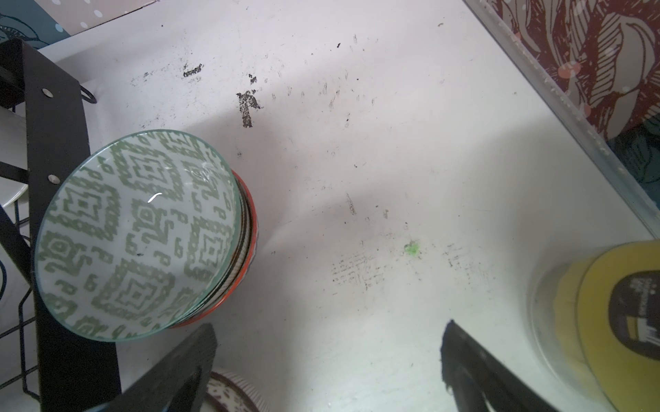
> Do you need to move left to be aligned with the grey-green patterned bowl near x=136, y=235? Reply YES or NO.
YES.
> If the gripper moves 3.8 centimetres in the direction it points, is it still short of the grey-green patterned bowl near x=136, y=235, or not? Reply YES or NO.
YES.
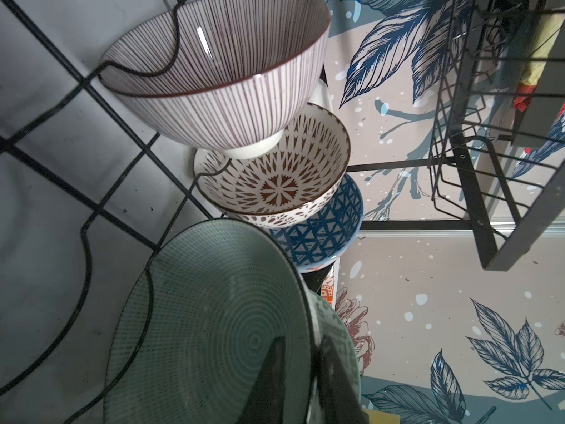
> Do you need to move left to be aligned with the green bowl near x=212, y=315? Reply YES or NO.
YES.
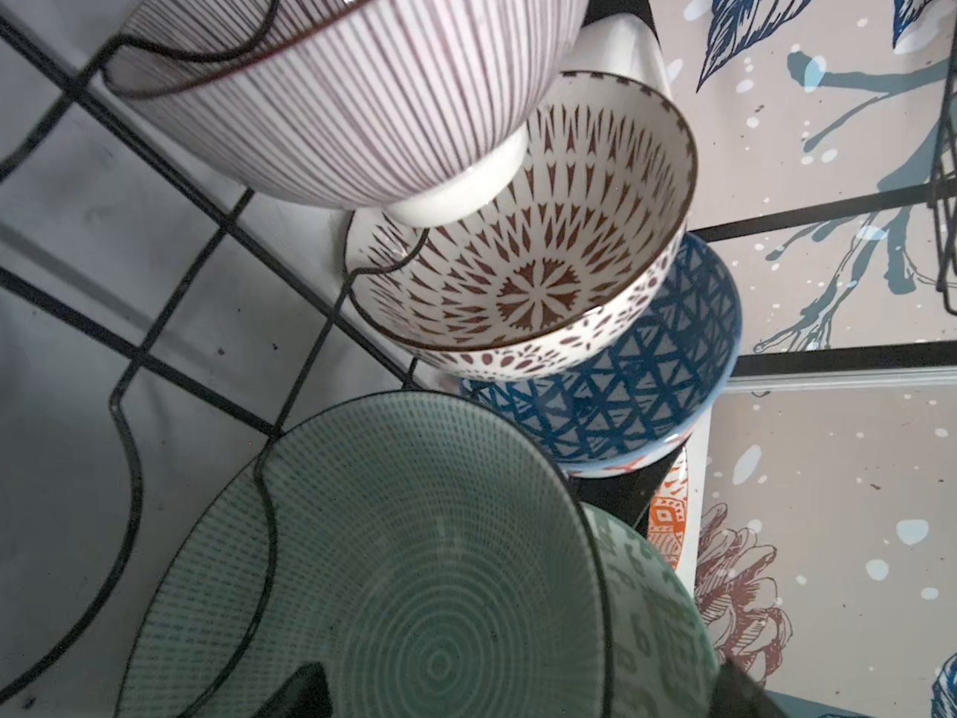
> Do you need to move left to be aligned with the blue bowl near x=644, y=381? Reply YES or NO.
NO.
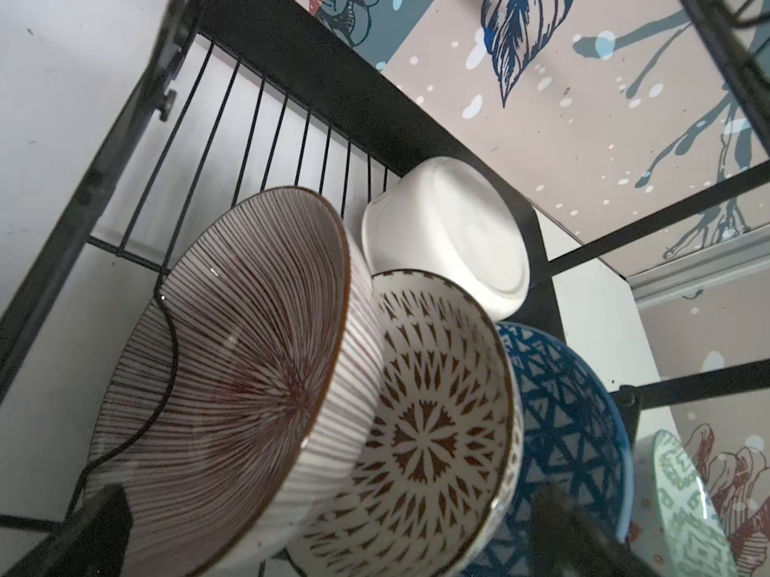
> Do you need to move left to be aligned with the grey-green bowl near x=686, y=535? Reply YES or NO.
NO.
